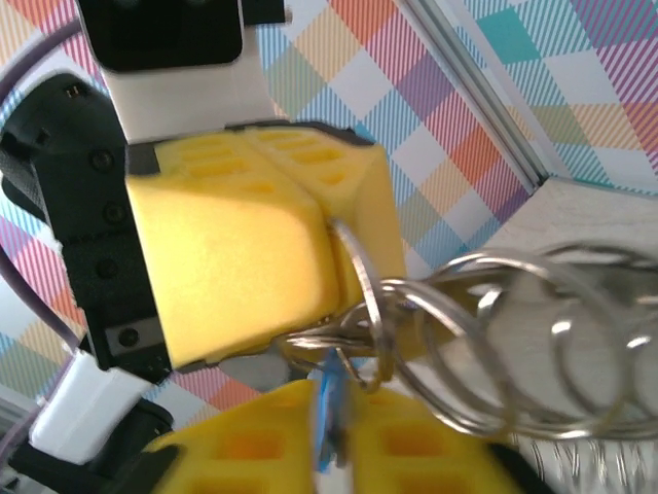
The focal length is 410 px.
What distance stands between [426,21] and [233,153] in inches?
28.61

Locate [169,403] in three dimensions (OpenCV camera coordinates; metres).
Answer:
(-0.310, 0.311, 0.804)

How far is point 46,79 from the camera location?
174mm

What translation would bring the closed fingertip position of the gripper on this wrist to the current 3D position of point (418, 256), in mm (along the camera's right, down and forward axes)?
(197, -18, 752)

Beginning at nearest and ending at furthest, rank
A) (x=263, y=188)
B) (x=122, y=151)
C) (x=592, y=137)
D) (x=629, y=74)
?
(x=263, y=188) < (x=122, y=151) < (x=629, y=74) < (x=592, y=137)

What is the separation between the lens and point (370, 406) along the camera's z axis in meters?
0.077

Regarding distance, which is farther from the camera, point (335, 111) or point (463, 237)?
point (463, 237)

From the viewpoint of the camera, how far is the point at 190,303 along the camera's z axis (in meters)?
0.066

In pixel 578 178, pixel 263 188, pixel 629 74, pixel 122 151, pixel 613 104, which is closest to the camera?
pixel 263 188

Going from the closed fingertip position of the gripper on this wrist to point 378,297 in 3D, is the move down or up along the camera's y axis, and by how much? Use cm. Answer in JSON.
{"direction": "up", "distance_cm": 2.8}

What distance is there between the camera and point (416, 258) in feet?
2.775

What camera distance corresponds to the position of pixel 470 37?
26.50 inches

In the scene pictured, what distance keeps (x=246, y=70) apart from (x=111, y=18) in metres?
0.038

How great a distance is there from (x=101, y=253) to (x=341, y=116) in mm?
653

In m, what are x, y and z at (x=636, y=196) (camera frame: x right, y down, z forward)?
(0.490, -0.082, 0.627)

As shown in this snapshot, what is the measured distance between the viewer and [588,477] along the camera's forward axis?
430 millimetres

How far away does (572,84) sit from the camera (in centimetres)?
57.7

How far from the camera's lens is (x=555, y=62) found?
0.568m

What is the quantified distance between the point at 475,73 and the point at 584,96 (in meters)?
0.205

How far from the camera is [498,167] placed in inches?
32.62

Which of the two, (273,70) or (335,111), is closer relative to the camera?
(273,70)

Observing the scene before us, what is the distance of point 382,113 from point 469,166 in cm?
21.6

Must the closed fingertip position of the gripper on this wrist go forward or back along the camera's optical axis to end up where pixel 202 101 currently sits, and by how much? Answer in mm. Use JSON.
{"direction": "forward", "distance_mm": 30}

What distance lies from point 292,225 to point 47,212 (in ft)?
0.291

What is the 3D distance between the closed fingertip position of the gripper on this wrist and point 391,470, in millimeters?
37

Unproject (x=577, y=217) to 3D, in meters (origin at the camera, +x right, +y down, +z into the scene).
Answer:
(0.429, -0.052, 0.679)

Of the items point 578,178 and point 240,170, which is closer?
point 240,170
